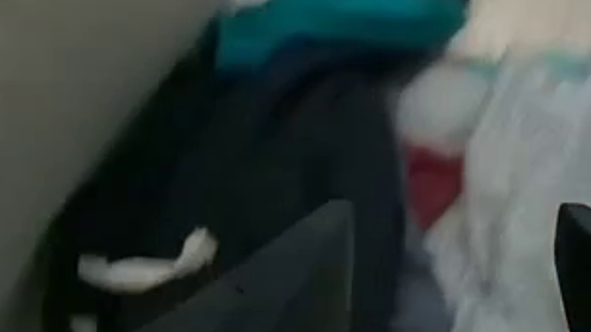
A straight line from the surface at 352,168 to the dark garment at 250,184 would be 4.4 cm long.
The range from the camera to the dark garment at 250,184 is 27.0 cm.
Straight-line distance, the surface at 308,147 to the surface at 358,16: 8.0 cm.
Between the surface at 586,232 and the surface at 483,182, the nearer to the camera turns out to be the surface at 586,232.
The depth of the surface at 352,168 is 26.3 cm.
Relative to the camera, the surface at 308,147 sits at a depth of 27.5 cm.
